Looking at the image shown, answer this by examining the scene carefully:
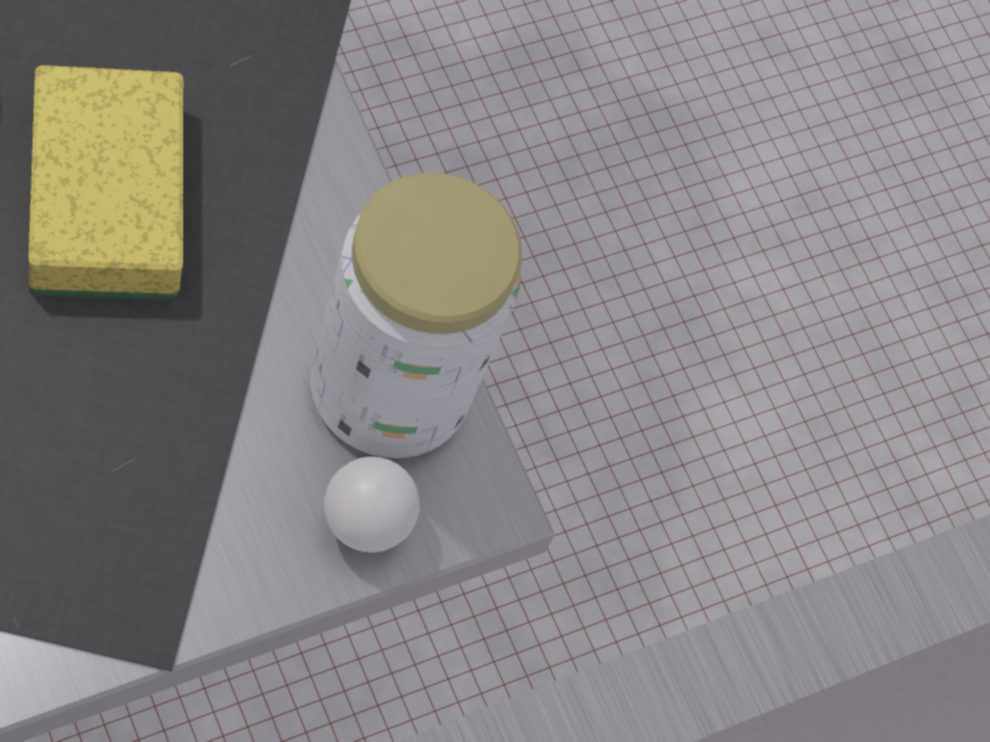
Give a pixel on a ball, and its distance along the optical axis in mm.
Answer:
(371, 504), 969 mm

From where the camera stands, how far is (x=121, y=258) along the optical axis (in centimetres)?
100.2

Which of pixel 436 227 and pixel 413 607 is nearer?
pixel 436 227

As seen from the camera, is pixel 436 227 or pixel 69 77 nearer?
pixel 436 227

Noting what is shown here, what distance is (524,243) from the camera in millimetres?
2038

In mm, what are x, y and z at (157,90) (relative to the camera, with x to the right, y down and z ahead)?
(-160, -133, 1043)

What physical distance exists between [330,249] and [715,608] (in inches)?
36.86

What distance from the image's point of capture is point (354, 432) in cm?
100.4

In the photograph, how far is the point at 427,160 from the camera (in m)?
2.056

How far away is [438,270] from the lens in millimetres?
905

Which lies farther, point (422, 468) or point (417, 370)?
point (422, 468)

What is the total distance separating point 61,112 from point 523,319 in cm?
100.6

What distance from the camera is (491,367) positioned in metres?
1.978

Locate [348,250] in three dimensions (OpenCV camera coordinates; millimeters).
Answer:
(-61, -50, 921)

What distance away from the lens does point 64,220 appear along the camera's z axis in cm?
100.5

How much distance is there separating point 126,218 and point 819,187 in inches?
48.02

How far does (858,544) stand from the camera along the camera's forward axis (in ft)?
6.471

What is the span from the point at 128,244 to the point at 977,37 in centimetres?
142.8
